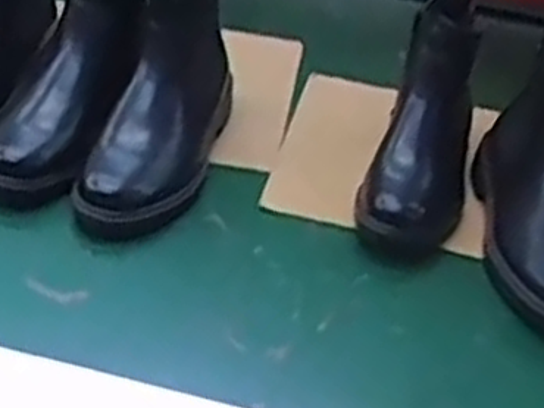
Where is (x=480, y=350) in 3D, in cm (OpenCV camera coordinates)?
(15.8, 11.2, 81.8)

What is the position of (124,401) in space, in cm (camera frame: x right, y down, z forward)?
(-9.9, 13.3, 70.8)

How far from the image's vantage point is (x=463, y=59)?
904 millimetres

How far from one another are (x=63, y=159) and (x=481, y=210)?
1.177ft

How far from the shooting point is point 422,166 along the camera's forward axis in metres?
0.885

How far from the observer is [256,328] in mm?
799

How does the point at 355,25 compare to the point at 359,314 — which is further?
the point at 355,25

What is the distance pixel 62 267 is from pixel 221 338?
14.9 centimetres

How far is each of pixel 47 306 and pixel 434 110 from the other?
13.95 inches

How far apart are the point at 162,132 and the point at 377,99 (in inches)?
8.95

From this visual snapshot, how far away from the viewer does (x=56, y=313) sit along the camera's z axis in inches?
32.27

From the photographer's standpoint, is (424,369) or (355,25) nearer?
(424,369)

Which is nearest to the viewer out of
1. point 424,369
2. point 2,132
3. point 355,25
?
point 424,369

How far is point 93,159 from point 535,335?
383mm

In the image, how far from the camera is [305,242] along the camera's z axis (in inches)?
34.62

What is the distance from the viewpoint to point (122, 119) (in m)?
0.890

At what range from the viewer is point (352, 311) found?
0.825 metres

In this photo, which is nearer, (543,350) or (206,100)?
(543,350)

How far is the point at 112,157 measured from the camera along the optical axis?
87.9cm

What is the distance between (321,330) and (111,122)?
0.250 metres

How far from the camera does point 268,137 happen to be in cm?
102.3

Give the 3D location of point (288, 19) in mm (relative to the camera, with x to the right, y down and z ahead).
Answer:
(20, -225, 1303)

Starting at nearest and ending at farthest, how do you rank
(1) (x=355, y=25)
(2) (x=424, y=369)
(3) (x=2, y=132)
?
1. (2) (x=424, y=369)
2. (3) (x=2, y=132)
3. (1) (x=355, y=25)
